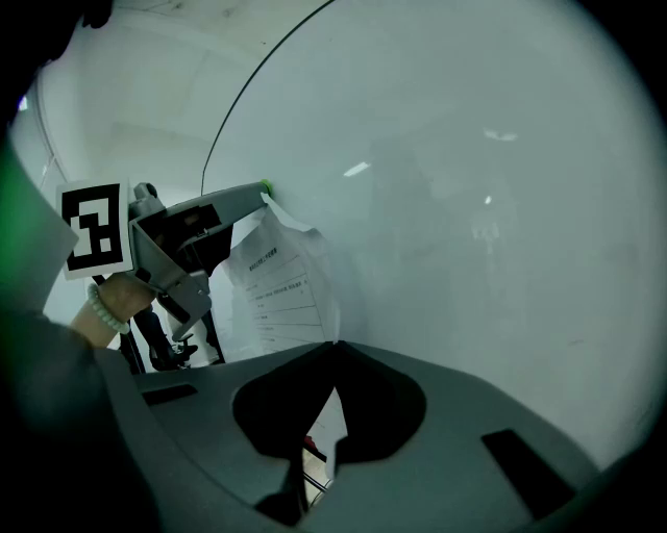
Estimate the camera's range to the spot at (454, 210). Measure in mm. ~67 mm
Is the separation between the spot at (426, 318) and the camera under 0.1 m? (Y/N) Y
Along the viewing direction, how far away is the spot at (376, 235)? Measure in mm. ~95 mm
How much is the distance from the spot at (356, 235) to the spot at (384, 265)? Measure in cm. ~2.7 cm
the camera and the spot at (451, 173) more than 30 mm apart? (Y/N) Y
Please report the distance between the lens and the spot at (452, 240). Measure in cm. ~6.9 cm
